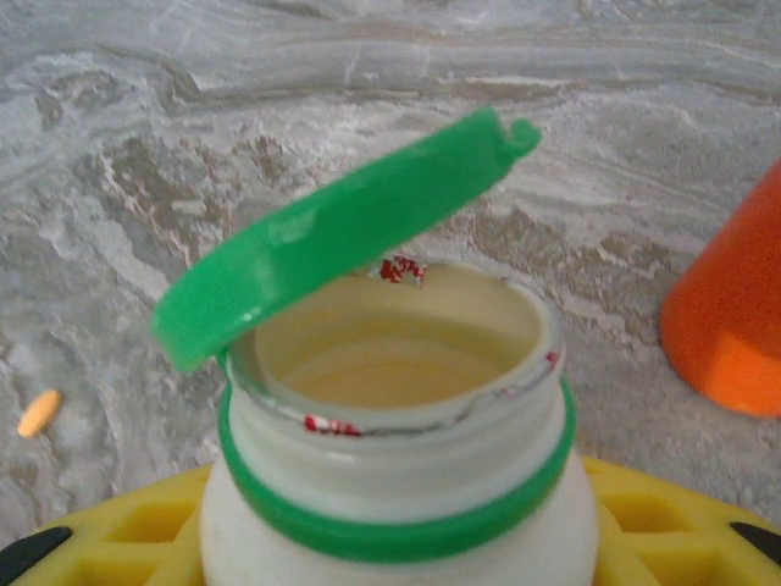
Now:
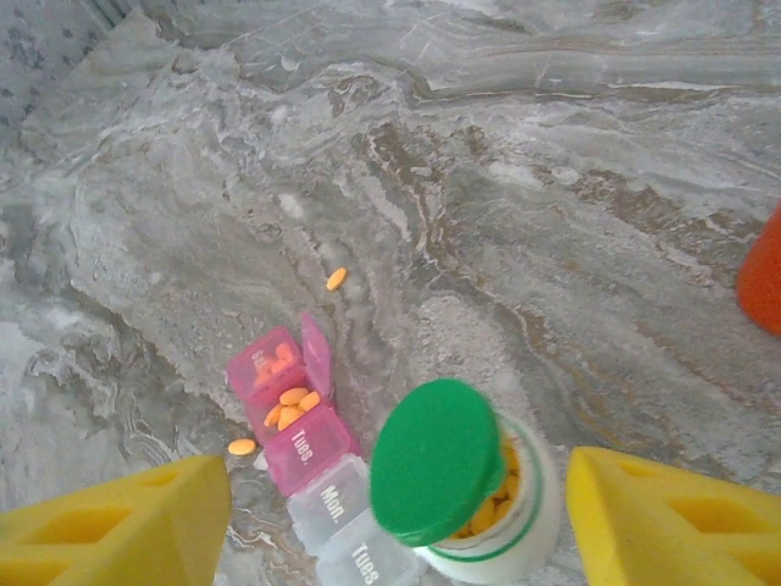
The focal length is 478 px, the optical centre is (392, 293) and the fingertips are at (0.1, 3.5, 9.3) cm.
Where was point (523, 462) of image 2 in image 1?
out of view
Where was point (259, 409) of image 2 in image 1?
out of view
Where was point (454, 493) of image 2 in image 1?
out of view
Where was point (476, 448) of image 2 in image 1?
out of view
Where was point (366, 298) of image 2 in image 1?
[101, 442]
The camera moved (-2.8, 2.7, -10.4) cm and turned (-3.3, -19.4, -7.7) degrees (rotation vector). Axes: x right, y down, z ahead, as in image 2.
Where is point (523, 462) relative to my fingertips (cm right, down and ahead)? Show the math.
Same point in image 1: out of view, so can't triangulate
Depth ≈ 12.1 cm
Right of the camera = (x - centre x) * depth / focal length = (523 - 392) * 12.1 / 478 = 3.3 cm
Down from the camera = (y - centre y) * depth / focal length = (462 - 293) * 12.1 / 478 = 4.3 cm
From the fingertips = (right, down, depth) - fingertips = (3.3, 4.3, 12.1) - (0.1, 3.5, 9.3) = (3.2, 0.8, 2.8) cm
Between the fingers? no
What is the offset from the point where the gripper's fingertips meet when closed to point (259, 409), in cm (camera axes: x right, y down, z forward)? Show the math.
Same point in image 1: out of view, so can't triangulate
Depth ≈ 24.9 cm
Right of the camera = (x - centre x) * depth / focal length = (259 - 392) * 24.9 / 478 = -6.9 cm
Down from the camera = (y - centre y) * depth / focal length = (409 - 293) * 24.9 / 478 = 6.0 cm
From the fingertips = (right, down, depth) - fingertips = (-6.9, 6.0, 24.9) - (0.1, 3.5, 9.3) = (-7.0, 2.5, 15.6) cm
Between the fingers? no
